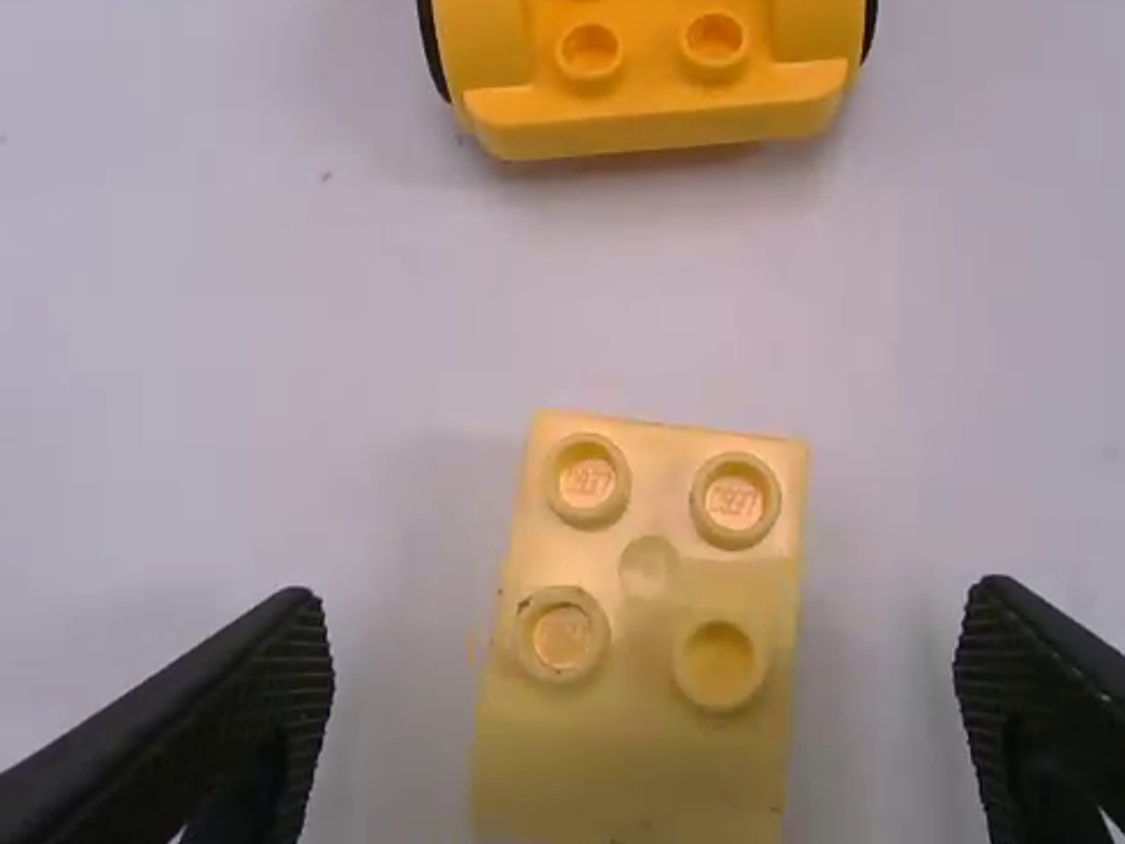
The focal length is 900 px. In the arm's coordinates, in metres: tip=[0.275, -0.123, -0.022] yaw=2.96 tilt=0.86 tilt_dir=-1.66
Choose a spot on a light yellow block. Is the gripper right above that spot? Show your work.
Light yellow block: at (646, 633)
Going straight down, the gripper lands at: (646, 632)
Offset right in the picture ≈ 0.000 m
Offset up in the picture ≈ -0.001 m
Picture right, in the arm's axes = (cos(yaw), sin(yaw)) = (cos(2.96), sin(2.96)) = (-0.984, 0.181)
Picture up, in the arm's axes = (-sin(yaw), cos(yaw)) = (-0.181, -0.984)
Move = offset right × picture right + offset up × picture up = 0.000 × (-0.984, 0.181) + (-0.001) × (-0.181, -0.984) = (0.000, 0.001) m
Goal = tip + move = (0.275, -0.123) + (0.000, 0.001) = (0.275, -0.122) m
Distance to move = √(0.000² + 0.001²) = 0.001 m
Lined up (within 0.02 m)? 0.001 < 0.02, so yes
